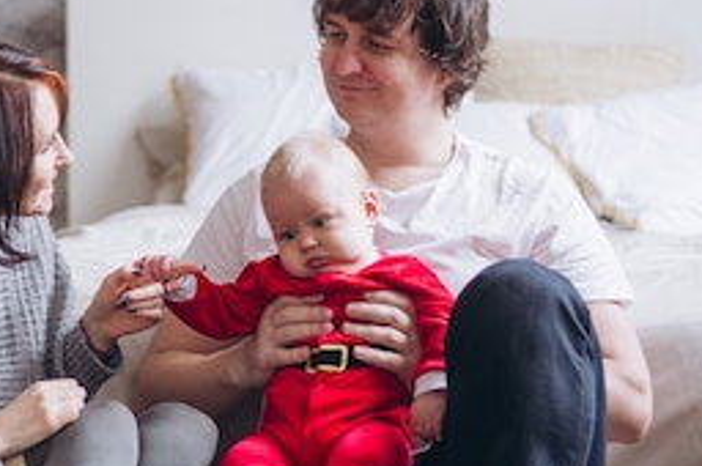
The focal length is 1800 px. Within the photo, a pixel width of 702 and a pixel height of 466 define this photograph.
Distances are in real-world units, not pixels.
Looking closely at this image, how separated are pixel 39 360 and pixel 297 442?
362 millimetres

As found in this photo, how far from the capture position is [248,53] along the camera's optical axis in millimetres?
4396

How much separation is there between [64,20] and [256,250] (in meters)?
2.48

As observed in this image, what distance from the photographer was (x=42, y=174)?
2.03 metres

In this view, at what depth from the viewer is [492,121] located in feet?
12.2

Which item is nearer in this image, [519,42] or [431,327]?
[431,327]

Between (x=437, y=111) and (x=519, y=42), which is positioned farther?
(x=519, y=42)

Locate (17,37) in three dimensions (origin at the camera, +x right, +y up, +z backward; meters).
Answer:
(-0.85, 0.50, -4.56)

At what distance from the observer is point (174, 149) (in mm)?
4366

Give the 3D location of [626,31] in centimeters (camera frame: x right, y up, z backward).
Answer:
(65, 48, -438)

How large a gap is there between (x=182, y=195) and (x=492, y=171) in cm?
187

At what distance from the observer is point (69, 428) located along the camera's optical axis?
6.50 ft

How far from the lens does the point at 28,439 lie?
1.99m

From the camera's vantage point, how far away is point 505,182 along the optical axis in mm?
2227

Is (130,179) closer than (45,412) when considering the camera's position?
No

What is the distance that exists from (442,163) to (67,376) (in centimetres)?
53

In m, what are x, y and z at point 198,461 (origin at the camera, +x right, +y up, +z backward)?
(-0.18, -0.27, -2.11)

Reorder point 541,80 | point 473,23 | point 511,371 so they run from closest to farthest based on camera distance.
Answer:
1. point 511,371
2. point 473,23
3. point 541,80

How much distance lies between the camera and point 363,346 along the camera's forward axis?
202cm

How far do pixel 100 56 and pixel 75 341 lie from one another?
2291mm

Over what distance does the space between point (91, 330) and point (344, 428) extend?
0.38 metres

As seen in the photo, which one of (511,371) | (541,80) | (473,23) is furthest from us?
(541,80)

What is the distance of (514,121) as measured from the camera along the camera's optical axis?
12.2 ft
